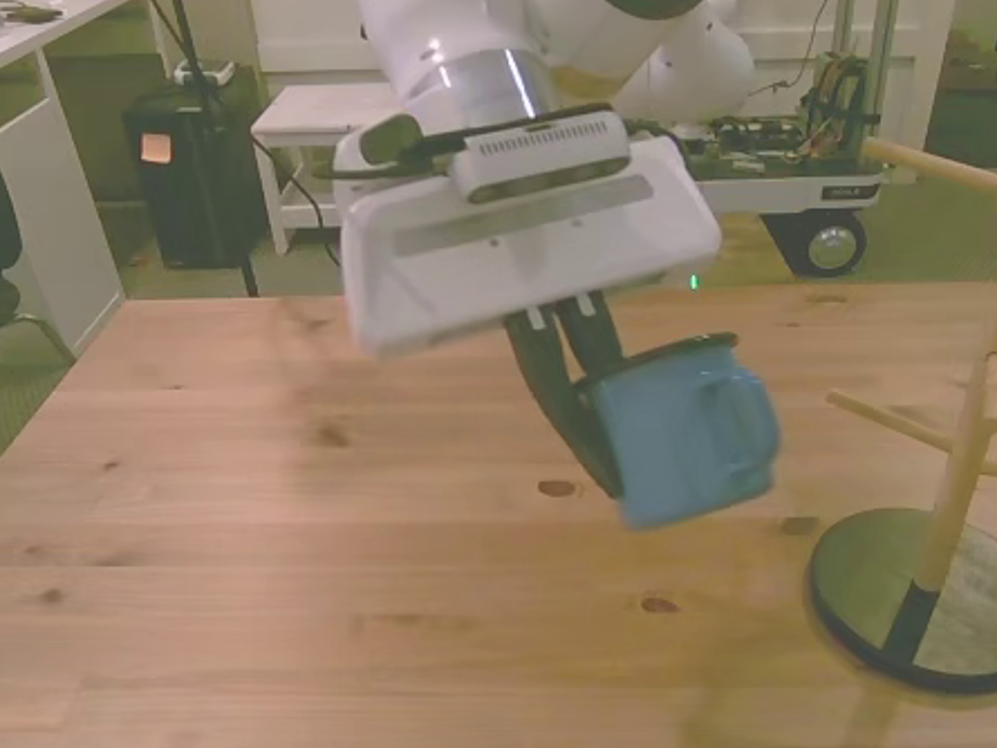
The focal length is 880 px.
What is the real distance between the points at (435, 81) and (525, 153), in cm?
5.8
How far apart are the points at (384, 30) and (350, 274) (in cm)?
14.4
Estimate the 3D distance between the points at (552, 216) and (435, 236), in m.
0.06
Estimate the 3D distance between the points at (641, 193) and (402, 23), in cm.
15.5
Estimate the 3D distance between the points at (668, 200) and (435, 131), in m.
0.13
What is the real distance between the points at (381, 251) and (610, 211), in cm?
12.2
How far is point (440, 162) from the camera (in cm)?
43.7
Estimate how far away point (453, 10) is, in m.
0.45
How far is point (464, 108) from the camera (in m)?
0.44
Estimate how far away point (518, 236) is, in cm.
44.7
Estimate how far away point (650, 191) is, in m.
0.47
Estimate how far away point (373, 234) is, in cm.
42.8
